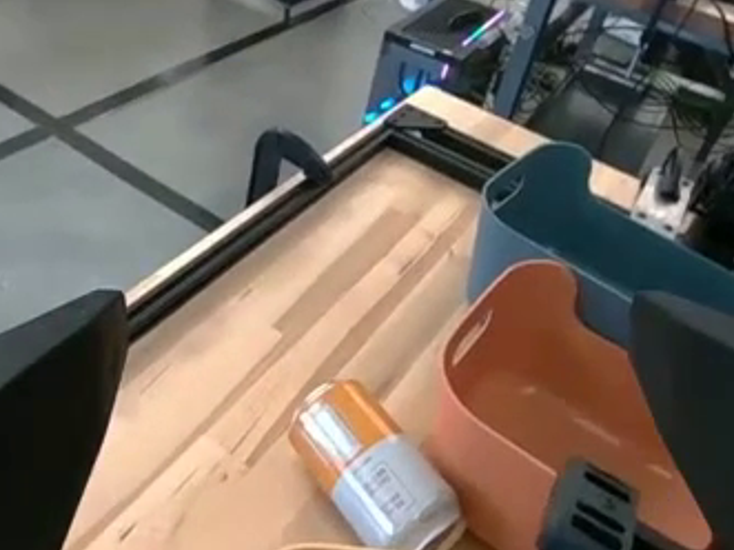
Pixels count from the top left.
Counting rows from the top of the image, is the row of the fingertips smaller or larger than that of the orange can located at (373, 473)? smaller
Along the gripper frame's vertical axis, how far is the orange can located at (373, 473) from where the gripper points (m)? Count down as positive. 0.257
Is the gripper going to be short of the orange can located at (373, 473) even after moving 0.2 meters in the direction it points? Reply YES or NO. YES
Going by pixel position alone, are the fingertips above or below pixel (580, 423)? above
